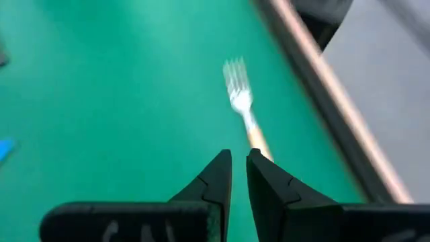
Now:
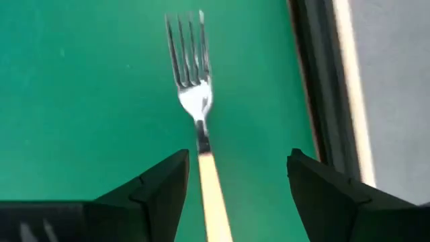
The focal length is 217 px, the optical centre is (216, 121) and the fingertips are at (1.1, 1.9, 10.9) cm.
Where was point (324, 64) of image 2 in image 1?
[316, 87]
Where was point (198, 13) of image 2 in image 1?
[240, 60]
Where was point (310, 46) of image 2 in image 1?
[306, 78]
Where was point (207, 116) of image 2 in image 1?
[251, 108]
